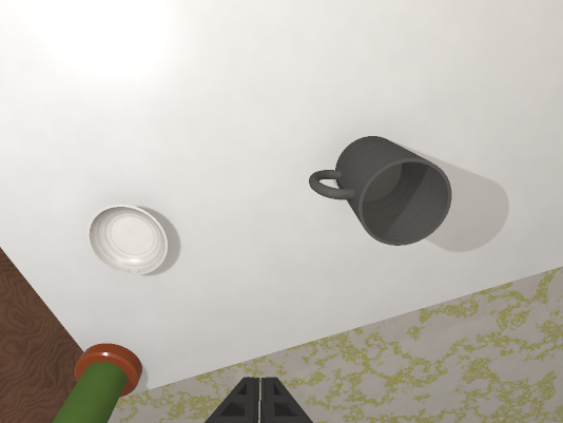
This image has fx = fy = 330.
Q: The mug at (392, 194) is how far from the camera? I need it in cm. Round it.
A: 39 cm.
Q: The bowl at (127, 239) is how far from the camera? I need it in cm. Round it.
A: 41 cm.
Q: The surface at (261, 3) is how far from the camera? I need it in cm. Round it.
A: 33 cm.
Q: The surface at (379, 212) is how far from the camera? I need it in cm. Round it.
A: 36 cm.
